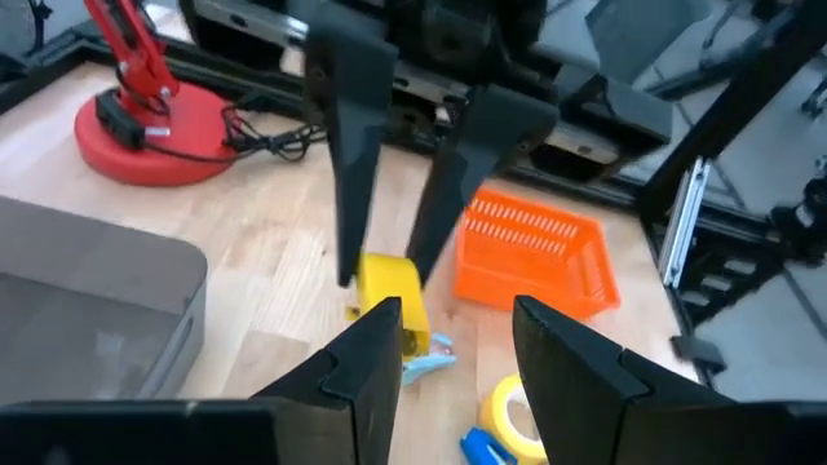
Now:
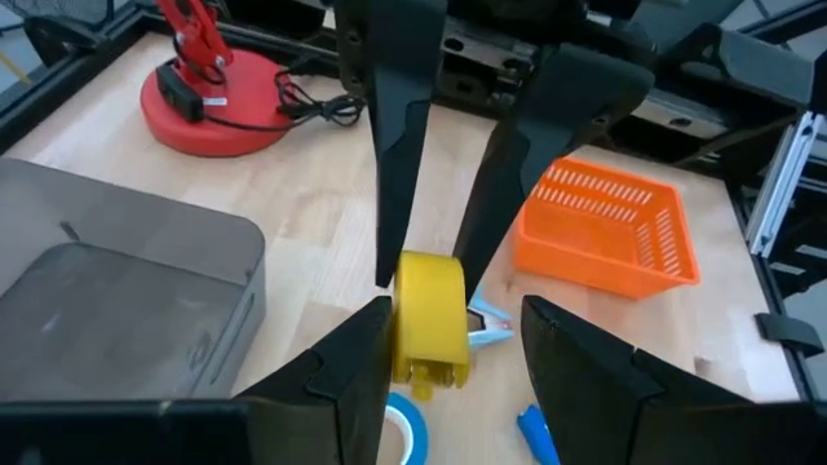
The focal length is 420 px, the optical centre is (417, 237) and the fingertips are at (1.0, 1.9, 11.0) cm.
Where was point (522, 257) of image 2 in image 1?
[463, 285]
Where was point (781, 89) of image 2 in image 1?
[651, 125]
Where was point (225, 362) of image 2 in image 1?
[158, 390]
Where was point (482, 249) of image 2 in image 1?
[430, 251]
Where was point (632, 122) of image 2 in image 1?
[548, 149]
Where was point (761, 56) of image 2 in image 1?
[635, 99]
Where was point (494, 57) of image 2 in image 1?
[435, 93]
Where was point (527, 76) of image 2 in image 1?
[463, 109]
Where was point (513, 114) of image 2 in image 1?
[453, 139]
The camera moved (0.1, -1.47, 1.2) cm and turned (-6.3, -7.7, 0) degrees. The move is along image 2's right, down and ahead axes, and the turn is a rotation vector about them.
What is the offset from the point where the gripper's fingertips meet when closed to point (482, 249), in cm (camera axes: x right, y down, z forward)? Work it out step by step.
Match in image 1: (430, 251)
Lens distortion: small
Without the rotation = (430, 251) rotated by (6.3, 7.7, 0) degrees = (487, 205)
Parallax in y = 205 − 249 = -44 px
Pixels from centre = 205 − 237 = -32 px
Depth = (focal length × move down − pixels from centre × move ahead) ÷ parallax = (420 × (-1.47) − (-32) × 1.2) ÷ (-44) = (-617.4 − (-38.4)) ÷ (-44) = -579 ÷ (-44) = 13.2 cm
Right of the camera = (x − centre x) × depth ÷ focal length = (482 − 417) × 13.2 ÷ 420 = 2.0 cm
Down from the camera = (y − centre y) × depth ÷ focal length = (249 − 237) × 13.2 ÷ 420 = 0.4 cm
Offset = (right, down, depth) − fingertips = (2.0, 0.4, 13.2) − (1.0, 1.9, 11.0) = (1.0, -1.5, 2.2) cm
Between the fingers? no
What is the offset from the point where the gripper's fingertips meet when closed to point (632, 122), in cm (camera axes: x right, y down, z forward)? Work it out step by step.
Match in image 1: (548, 149)
Lens distortion: small
Without the rotation = (548, 149) rotated by (6.3, 7.7, 0) degrees = (618, 93)
Parallax in y = 93 − 122 = -29 px
Pixels from centre = 93 − 237 = -144 px
Depth = (focal length × move down − pixels from centre × move ahead) ÷ parallax = (420 × (-1.47) − (-144) × 1.2) ÷ (-29) = (-617.4 − (-172.8)) ÷ (-29) = -444.6 ÷ (-29) = 15.3 cm
Right of the camera = (x − centre x) × depth ÷ focal length = (632 − 417) × 15.3 ÷ 420 = 7.8 cm
Down from the camera = (y − centre y) × depth ÷ focal length = (122 − 237) × 15.3 ÷ 420 = -4.2 cm
Offset = (right, down, depth) − fingertips = (7.8, -4.2, 15.3) − (1.0, 1.9, 11.0) = (6.8, -6.1, 4.3) cm
Between the fingers? no
